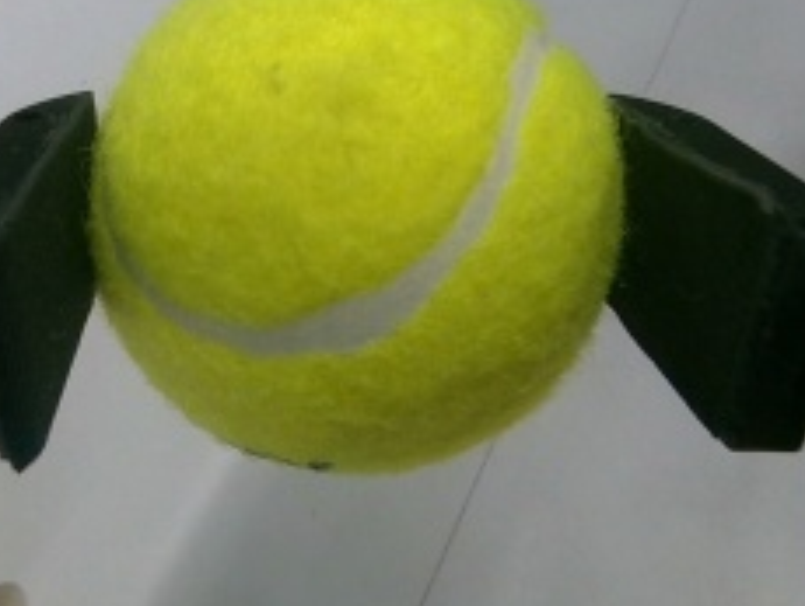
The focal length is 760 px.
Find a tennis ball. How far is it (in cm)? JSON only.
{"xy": [355, 169], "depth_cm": 7.5}
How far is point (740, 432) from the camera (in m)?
0.082
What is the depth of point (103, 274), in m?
0.097
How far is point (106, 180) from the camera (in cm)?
9.1
